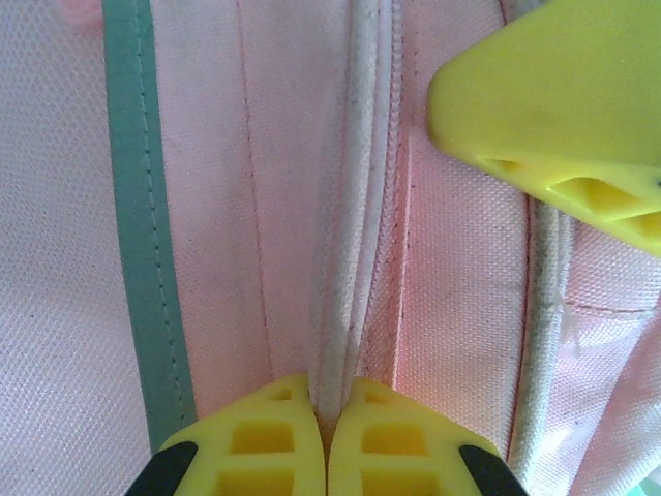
What's the range from the camera to the green trim strip at column 140, row 227? I need it in m. Answer in JSON. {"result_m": 0.095}
Does the surface at column 278, row 305 sit beyond the 0.2 meters mark from the camera? Answer in JSON. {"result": false}
Quick one: depth of the backpack at column 455, row 289? I need it in m. Answer in JSON. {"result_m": 0.092}
